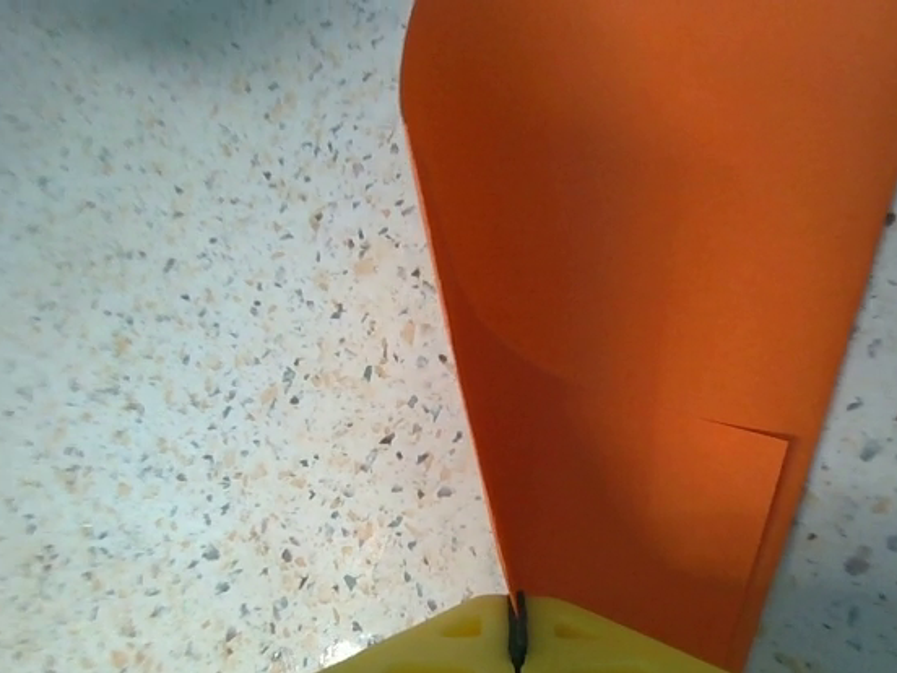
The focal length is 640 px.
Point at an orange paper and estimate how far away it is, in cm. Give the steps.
Pixel: (658, 179)
Edges: (425, 206), (847, 337)
Size in the image = √((847 − 425)² + (337 − 206)²) = 442 px
Actual size ≈ 8.5 cm
Distance from the camera = focal length × actual size / size in the image = 640 × 8.5 / 442 = 12.3 cm
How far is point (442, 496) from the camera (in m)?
0.119
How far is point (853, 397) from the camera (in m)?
0.096
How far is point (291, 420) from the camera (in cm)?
13.7
